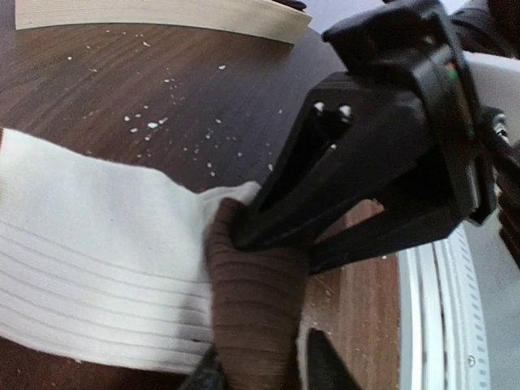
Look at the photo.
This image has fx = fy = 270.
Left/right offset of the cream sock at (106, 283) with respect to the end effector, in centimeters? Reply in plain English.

The lateral shift required before the jaws line up with the cream sock at (106, 283) is 5.9 cm left.

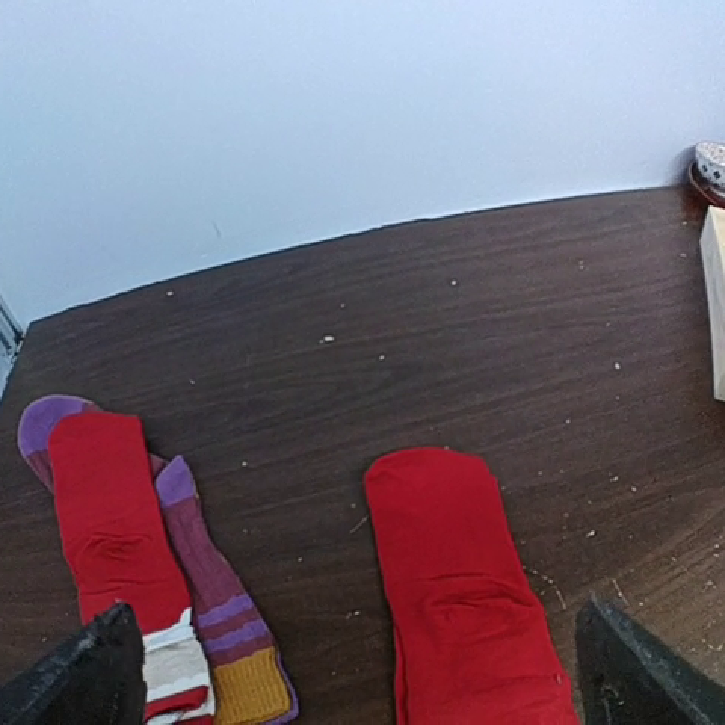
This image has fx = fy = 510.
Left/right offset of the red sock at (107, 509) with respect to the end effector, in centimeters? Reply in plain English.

The lateral shift required before the jaws line up with the red sock at (107, 509) is 17.9 cm left.

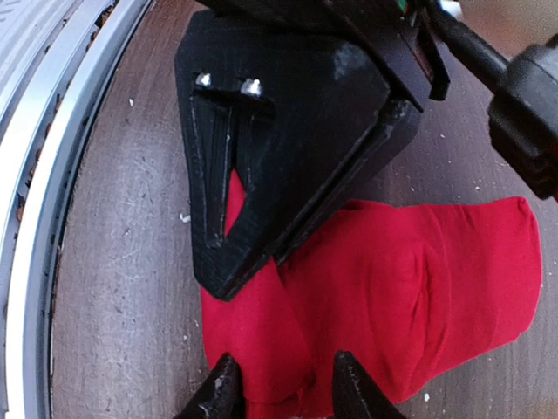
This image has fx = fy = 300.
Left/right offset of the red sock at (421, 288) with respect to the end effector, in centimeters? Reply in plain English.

The lateral shift required before the jaws line up with the red sock at (421, 288) is 5.7 cm right.

